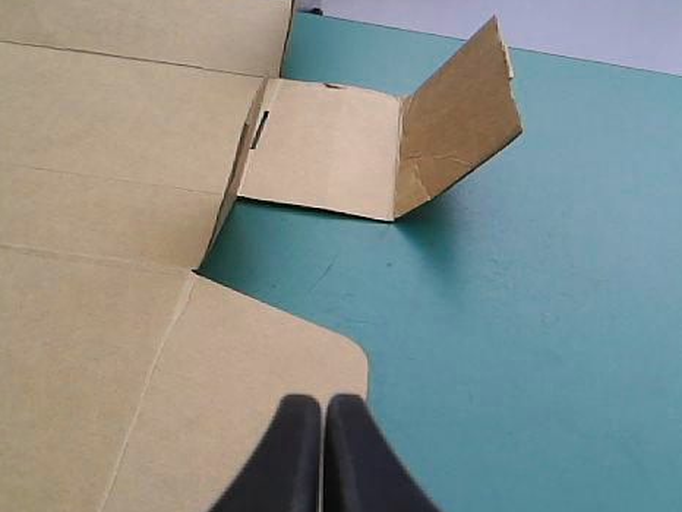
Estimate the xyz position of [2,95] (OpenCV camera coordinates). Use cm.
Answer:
(-25.1, -11.9, 53.1)

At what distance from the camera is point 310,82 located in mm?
613

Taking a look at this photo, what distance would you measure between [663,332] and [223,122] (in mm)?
330

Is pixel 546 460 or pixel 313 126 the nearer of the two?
pixel 546 460

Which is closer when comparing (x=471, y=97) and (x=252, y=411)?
(x=252, y=411)

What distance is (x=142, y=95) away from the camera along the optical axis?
558 mm

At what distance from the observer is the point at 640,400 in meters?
0.37

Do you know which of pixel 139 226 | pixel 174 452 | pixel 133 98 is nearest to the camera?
pixel 174 452

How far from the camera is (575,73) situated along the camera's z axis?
698 millimetres

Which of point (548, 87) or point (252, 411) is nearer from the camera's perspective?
point (252, 411)

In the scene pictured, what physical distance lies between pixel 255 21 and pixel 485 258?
330mm

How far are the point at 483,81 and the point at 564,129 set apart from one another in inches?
5.89

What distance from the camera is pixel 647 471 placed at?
13.23 inches

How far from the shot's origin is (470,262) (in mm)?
443

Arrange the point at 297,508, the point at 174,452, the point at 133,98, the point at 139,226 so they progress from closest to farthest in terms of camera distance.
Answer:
1. the point at 297,508
2. the point at 174,452
3. the point at 139,226
4. the point at 133,98

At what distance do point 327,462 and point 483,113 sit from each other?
0.38 metres

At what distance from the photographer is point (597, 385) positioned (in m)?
0.38

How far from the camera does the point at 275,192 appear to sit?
47.6cm

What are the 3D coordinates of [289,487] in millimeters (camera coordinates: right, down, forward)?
(-6, 28, 88)

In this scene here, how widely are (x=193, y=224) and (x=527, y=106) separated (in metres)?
0.33

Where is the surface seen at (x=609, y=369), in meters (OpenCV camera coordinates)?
(0.140, 0.059, 0.385)

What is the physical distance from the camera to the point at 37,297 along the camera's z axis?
0.37m

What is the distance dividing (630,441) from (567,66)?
45.7cm
